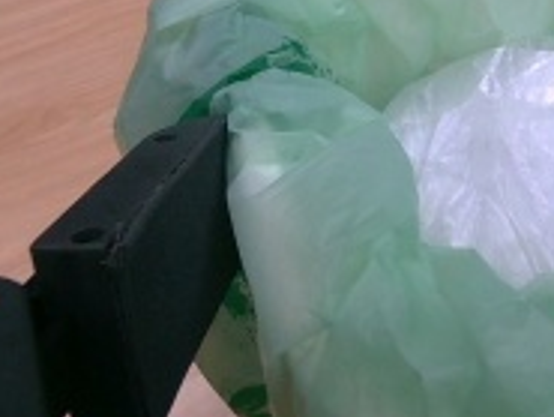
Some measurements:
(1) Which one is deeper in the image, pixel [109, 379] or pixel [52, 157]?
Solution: pixel [52, 157]
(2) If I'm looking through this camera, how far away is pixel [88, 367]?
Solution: ~78 mm
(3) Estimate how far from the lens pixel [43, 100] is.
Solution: ~338 mm
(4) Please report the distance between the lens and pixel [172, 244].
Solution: ~83 mm
